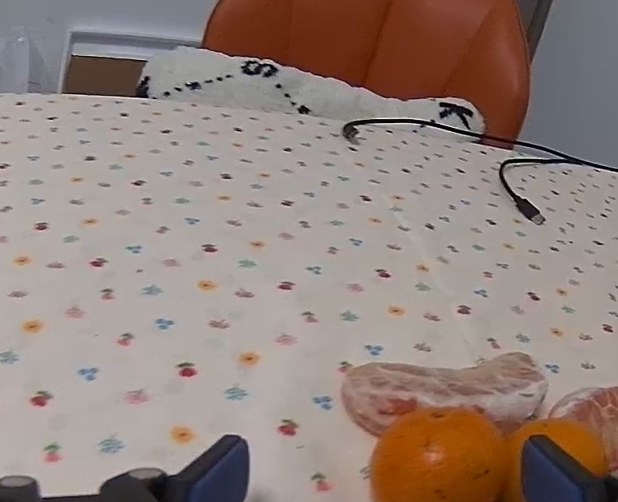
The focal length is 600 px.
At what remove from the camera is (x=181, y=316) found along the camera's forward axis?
9.59 inches

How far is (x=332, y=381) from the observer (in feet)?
0.744

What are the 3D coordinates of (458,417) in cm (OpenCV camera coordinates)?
(4.5, 5.0, 17.2)

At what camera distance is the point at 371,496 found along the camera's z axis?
0.182 m

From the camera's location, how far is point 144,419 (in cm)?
19.3

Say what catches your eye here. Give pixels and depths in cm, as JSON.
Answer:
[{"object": "matt printed cloth", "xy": [91, 268], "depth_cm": 25.9}, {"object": "chair", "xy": [372, 12], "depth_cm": 85.4}, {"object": "large orange", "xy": [436, 467], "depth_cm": 15.8}]

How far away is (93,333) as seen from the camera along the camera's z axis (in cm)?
22.3

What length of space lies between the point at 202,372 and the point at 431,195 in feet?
0.784

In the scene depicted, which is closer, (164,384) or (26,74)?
(164,384)

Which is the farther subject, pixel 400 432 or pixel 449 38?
pixel 449 38

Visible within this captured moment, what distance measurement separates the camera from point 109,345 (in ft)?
0.720

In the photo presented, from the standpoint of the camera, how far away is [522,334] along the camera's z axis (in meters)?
0.280

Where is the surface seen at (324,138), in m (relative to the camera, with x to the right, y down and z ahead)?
(0.011, -0.087, 0.459)

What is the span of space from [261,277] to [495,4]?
2.330ft

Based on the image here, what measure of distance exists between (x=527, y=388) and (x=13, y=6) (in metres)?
1.693

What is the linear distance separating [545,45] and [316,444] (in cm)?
177.2

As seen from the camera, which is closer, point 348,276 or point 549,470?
point 549,470

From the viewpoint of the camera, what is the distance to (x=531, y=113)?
1.701m
